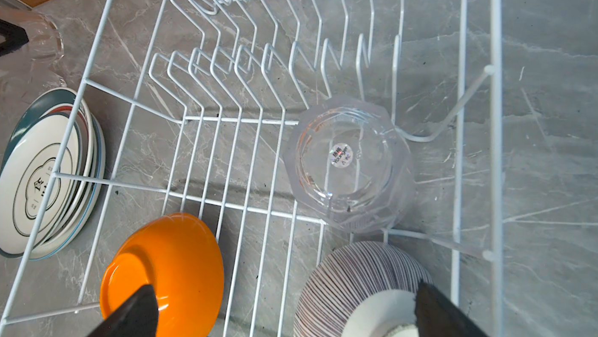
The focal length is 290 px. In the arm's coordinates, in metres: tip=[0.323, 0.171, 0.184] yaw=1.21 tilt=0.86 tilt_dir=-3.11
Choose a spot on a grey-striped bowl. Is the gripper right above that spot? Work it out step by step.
Grey-striped bowl: pixel (367, 268)
Going straight down, the gripper lands at: (348, 266)
Gap right in the picture ~ 0.012 m
Gap up in the picture ~ -0.001 m
Picture right, in the arm's axes = (cos(yaw), sin(yaw)) = (cos(1.21), sin(1.21)) = (0.353, 0.936)
Picture up, in the arm's axes = (-sin(yaw), cos(yaw)) = (-0.936, 0.353)
Move = gap right * picture right + gap up * picture up = 0.012 * (0.353, 0.936) + (-0.001) * (-0.936, 0.353) = (0.005, 0.011) m
New position = tip + move = (0.323, 0.171) + (0.005, 0.011) = (0.328, 0.182) m
Length of the move = sqrt(0.005**2 + 0.011**2) = 0.012 m
Lined up (within 0.02 m)? 0.012 < 0.02, so yes
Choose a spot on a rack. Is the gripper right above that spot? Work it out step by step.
Rack: pixel (276, 14)
Going straight down, the gripper lands at: (348, 266)
Gap right in the picture ~ -0.080 m
Gap up in the picture ~ 0.258 m
Picture right, in the arm's axes = (cos(yaw), sin(yaw)) = (cos(1.21), sin(1.21)) = (0.353, 0.936)
Picture up, in the arm's axes = (-sin(yaw), cos(yaw)) = (-0.936, 0.353)
Move = gap right * picture right + gap up * picture up = -0.080 * (0.353, 0.936) + 0.258 * (-0.936, 0.353) = (-0.270, 0.016) m
New position = tip + move = (0.323, 0.171) + (-0.270, 0.016) = (0.053, 0.187) m
Length of the move = sqrt((-0.270)**2 + 0.016**2) = 0.270 m
Lined up (within 0.02 m)? 0.270 >= 0.02, so no
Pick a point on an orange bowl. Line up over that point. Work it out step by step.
Orange bowl: pixel (169, 255)
Going straight down, the gripper lands at: (348, 266)
Gap right in the picture ~ -0.147 m
Gap up in the picture ~ 0.004 m
Picture right, in the arm's axes = (cos(yaw), sin(yaw)) = (cos(1.21), sin(1.21)) = (0.353, 0.936)
Picture up, in the arm's axes = (-sin(yaw), cos(yaw)) = (-0.936, 0.353)
Move = gap right * picture right + gap up * picture up = -0.147 * (0.353, 0.936) + 0.004 * (-0.936, 0.353) = (-0.056, -0.136) m
New position = tip + move = (0.323, 0.171) + (-0.056, -0.136) = (0.267, 0.035) m
Length of the move = sqrt((-0.056)**2 + (-0.136)**2) = 0.147 m
Lined up to begin with (within 0.02 m)? 0.147 >= 0.02, so no
